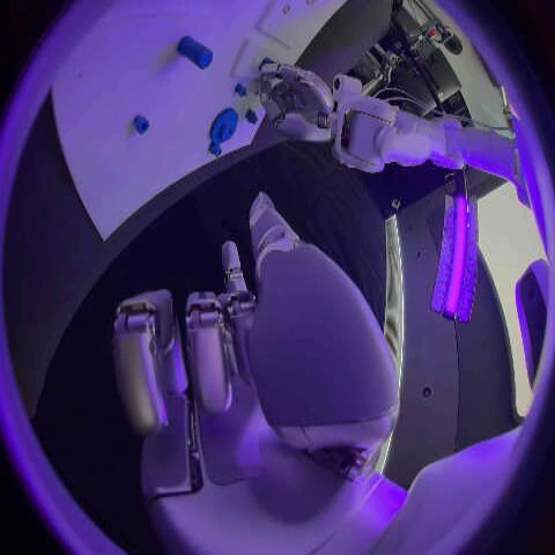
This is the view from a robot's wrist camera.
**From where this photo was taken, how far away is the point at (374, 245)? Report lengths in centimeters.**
Somewhere near 161 centimeters.

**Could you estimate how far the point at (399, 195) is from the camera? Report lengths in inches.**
Approximately 76 inches.

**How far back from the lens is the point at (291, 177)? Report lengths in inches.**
Approximately 44 inches.

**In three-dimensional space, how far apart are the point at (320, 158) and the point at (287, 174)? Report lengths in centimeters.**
Close to 69 centimeters.

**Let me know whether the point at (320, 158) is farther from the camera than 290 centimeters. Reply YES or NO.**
NO

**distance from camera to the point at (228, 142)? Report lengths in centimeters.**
28 centimeters or so.

